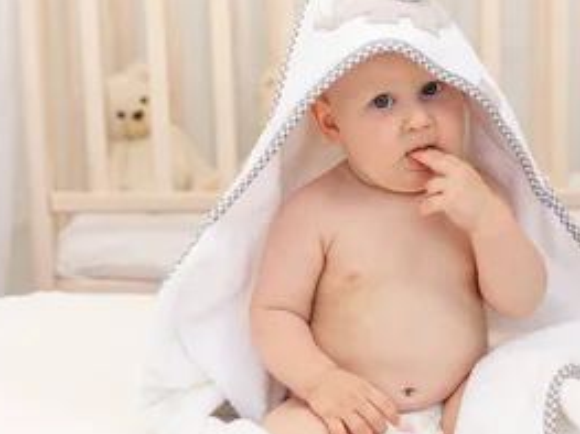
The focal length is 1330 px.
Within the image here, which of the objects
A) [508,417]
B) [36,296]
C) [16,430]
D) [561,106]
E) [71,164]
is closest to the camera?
[508,417]

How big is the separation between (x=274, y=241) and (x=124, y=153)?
5.17 ft

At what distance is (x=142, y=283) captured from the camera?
84.4 inches

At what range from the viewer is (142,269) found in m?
2.13

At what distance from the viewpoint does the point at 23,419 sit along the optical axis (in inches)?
43.7

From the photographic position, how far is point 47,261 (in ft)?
7.03

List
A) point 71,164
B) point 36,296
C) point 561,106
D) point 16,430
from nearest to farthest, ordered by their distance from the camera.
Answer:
point 16,430
point 36,296
point 561,106
point 71,164

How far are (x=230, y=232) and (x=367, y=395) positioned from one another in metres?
0.22

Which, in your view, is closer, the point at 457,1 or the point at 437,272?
the point at 437,272

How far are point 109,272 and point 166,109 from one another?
0.91ft

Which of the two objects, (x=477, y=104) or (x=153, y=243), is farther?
(x=153, y=243)

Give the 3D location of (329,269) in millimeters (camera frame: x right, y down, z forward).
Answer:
(32, 43, 1074)

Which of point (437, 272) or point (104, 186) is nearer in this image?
point (437, 272)

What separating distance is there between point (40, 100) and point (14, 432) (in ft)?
3.56

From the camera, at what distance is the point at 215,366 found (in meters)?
1.10

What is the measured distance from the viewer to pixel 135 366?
128cm

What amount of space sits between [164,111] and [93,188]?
0.17 m

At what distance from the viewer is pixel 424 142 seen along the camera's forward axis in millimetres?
1038

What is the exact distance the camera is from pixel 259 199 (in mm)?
1141

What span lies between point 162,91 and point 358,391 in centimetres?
120

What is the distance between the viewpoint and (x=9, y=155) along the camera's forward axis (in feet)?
6.90

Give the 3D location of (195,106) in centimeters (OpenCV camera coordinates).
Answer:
(-20, -24, 287)

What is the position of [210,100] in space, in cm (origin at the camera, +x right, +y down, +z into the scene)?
(-17, -25, 285)
